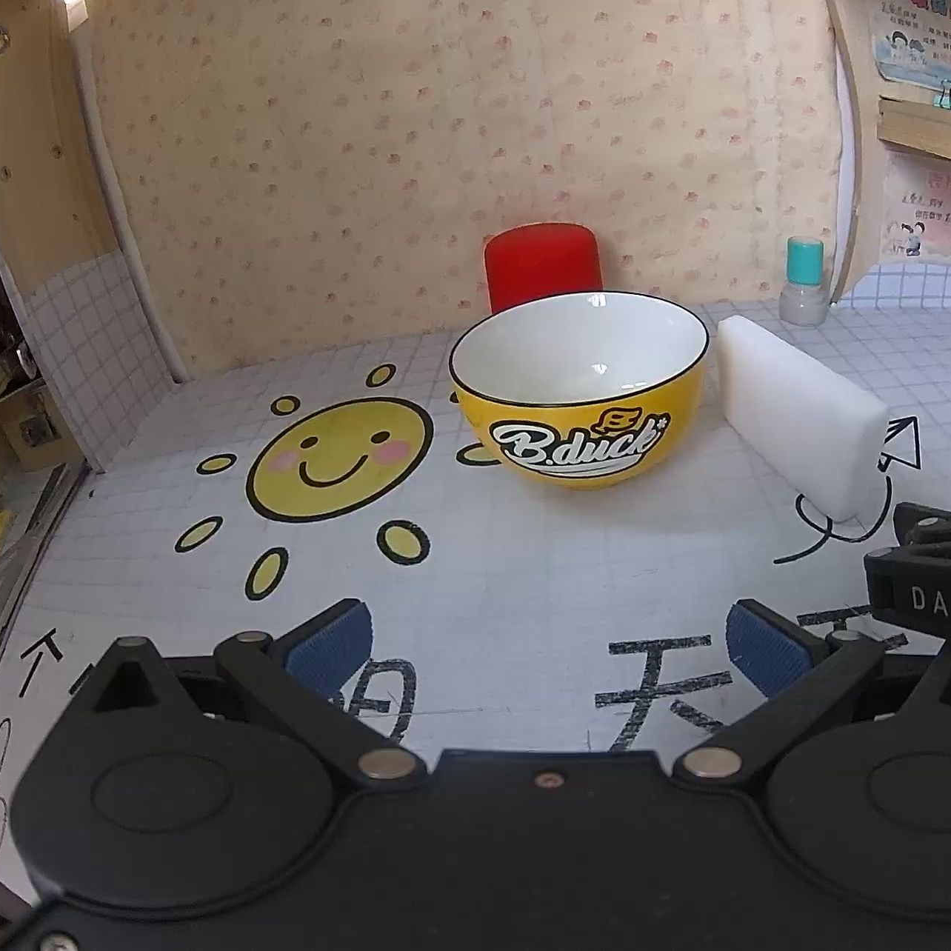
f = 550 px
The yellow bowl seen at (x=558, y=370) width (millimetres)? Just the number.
98
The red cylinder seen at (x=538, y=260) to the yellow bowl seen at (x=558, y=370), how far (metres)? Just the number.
0.097
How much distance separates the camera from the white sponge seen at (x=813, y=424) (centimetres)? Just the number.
21.2
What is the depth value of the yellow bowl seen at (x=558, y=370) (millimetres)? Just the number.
281
